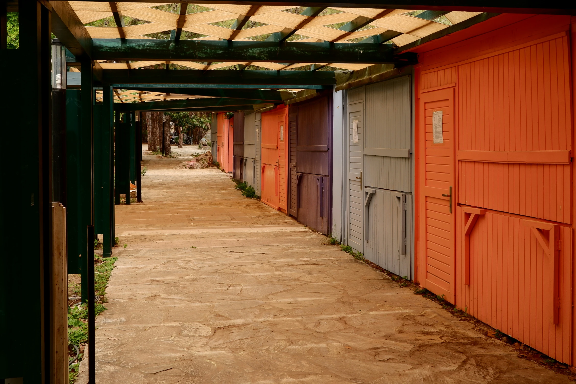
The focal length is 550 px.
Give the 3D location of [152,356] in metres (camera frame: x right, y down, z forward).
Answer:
(-1.05, 1.27, 4.24)

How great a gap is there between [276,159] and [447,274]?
8393 millimetres

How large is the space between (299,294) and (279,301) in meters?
0.34

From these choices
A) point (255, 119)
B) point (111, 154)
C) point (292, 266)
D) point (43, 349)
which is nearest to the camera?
point (43, 349)

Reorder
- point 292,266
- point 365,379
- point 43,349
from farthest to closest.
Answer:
1. point 292,266
2. point 365,379
3. point 43,349

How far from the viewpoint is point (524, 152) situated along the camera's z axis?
169 inches

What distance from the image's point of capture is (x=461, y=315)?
17.3ft

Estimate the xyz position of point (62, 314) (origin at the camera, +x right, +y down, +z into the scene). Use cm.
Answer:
(-129, 70, 315)

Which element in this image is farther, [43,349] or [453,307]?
[453,307]

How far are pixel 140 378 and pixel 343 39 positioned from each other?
392cm

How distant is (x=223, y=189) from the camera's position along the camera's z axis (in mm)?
18391

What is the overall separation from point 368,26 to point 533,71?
317cm

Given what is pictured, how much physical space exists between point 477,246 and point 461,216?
1.19 ft

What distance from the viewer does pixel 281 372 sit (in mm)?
3969

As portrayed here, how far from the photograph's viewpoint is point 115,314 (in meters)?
5.27

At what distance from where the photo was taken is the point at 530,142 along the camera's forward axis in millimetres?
4262

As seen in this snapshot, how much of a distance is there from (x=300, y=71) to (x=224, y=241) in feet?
10.1

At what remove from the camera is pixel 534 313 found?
423 centimetres

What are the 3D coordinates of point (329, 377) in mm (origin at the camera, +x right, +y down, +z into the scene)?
(292, 1304, 3863)

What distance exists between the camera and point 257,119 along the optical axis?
16219mm

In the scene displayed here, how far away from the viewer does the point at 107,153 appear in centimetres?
834

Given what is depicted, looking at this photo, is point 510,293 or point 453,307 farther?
point 453,307
